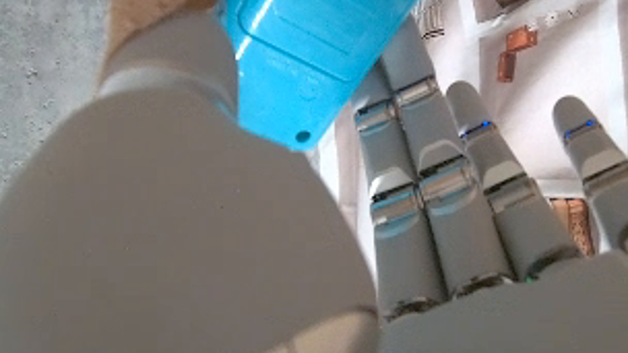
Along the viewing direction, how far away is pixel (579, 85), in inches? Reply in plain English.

From the lens, pixel (579, 85) is about 17.2 in away.

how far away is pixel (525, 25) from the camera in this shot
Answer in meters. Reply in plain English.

Along the camera's viewing axis, pixel (525, 25) is 0.483 m out.

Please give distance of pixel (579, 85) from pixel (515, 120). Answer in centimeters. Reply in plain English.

The segment joining pixel (579, 85) and pixel (515, 120) has a length of 8.2 cm.

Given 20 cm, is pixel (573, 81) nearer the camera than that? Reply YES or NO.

NO

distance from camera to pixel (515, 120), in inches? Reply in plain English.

Seen from the camera, pixel (515, 120) lies at a depth of 19.7 in.

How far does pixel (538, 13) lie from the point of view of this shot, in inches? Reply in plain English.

Pixel (538, 13) appears at a camera distance of 18.4 in.

